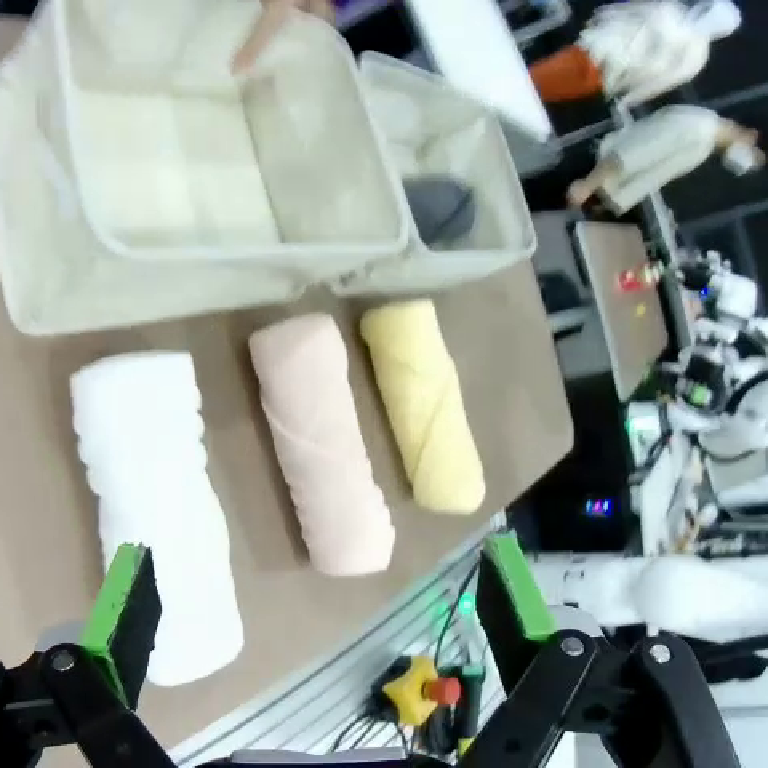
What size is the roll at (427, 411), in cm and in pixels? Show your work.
Actual size ≈ 21.9 cm
Opposite edges: (393, 304), (460, 513)
Apparent size = √((460 − 393)² + (513 − 304)²) = 219 px
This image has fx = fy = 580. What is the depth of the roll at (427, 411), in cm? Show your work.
Distance = focal length × actual size ÷ apparent size = 580 × 21.9 ÷ 219 = 58.0 cm
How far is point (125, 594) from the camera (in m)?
0.117
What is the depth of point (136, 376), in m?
0.330
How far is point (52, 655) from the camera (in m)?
0.093
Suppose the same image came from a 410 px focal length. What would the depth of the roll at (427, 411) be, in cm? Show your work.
Distance = focal length × actual size ÷ apparent size = 410 × 21.9 ÷ 219 = 41.0 cm
